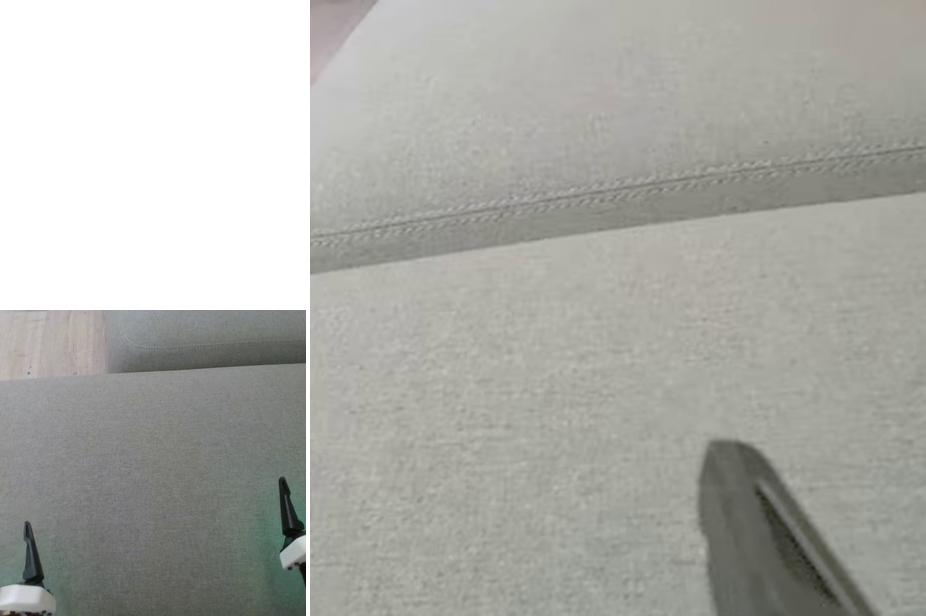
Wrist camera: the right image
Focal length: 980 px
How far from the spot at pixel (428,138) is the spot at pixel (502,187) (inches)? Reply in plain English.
The distance separating the spot at pixel (502,187) and the spot at pixel (428,138) is roughly 3.1 inches.

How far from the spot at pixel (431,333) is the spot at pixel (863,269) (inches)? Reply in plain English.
The distance separating the spot at pixel (863,269) and the spot at pixel (431,333) is roughly 5.9 inches.

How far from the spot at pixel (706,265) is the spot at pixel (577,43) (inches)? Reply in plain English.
The distance separating the spot at pixel (577,43) and the spot at pixel (706,265) is roughly 15.2 inches.

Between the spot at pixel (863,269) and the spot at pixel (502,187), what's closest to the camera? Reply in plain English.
Measured from the camera, the closer of the spot at pixel (863,269) and the spot at pixel (502,187) is the spot at pixel (863,269).

